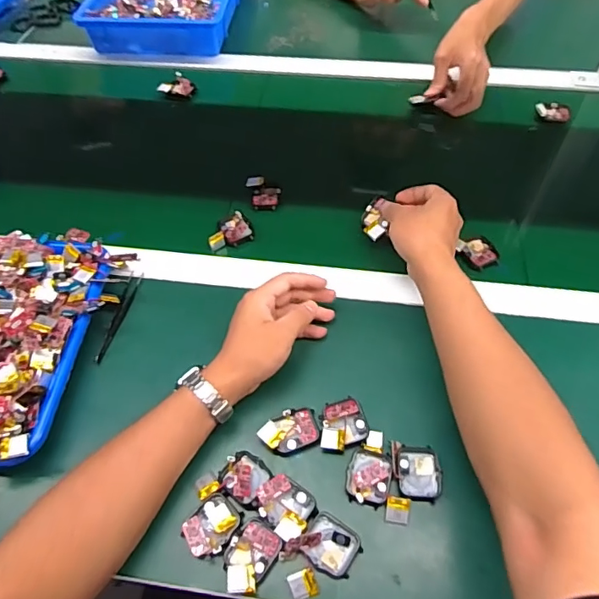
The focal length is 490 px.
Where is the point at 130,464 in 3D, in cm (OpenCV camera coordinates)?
(-13.5, 13.3, 39.1)

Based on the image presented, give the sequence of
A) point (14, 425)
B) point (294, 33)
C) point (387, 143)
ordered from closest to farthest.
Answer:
point (14, 425) → point (294, 33) → point (387, 143)

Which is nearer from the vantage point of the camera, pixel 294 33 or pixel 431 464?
pixel 431 464

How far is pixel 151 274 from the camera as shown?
0.565m

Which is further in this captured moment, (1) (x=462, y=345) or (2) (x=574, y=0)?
(2) (x=574, y=0)

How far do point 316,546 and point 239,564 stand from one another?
0.213ft

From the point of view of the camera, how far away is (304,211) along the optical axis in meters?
0.603

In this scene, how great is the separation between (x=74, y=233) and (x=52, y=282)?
0.218 ft

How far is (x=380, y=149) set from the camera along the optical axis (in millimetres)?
1332

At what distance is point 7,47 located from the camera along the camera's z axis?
2.769ft

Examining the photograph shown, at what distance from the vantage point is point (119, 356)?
51.6cm

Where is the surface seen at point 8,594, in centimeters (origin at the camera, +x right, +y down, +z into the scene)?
(-19.7, 20.0, 33.1)

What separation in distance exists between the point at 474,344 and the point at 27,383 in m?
0.394

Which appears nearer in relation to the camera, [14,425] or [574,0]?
[14,425]

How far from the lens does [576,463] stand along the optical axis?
12.49 inches

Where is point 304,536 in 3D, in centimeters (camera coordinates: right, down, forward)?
(0.4, 19.2, 39.4)

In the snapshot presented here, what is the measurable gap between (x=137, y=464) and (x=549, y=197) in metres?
0.862

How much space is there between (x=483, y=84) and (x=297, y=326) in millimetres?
482

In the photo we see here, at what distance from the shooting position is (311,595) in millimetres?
383

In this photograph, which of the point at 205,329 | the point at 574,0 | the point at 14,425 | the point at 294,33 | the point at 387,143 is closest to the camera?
the point at 14,425

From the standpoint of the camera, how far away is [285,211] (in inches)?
24.03

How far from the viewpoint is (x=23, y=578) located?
33.9cm

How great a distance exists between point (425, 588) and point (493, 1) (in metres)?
0.798
